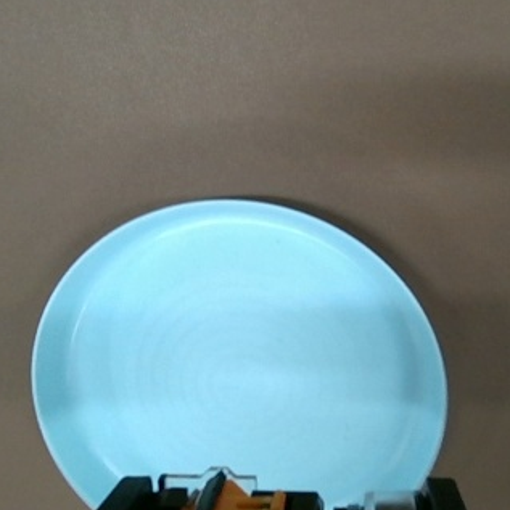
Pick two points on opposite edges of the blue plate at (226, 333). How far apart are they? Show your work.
Real span ≈ 17.8 cm
Edge pixels: (34, 352), (440, 355)
Span in pixels = √((440 − 34)² + (355 − 352)²) = 406 px
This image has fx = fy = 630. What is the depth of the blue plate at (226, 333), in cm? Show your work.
Distance = focal length × real span ÷ span in pixels = 630 × 17.8 ÷ 406 = 27.6 cm
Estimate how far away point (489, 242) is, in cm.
27.1
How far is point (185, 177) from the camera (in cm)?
26.7
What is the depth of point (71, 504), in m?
0.33
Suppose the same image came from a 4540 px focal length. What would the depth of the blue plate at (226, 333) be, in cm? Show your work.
Distance = focal length × real span ÷ span in pixels = 4540 × 17.8 ÷ 406 = 199.0 cm
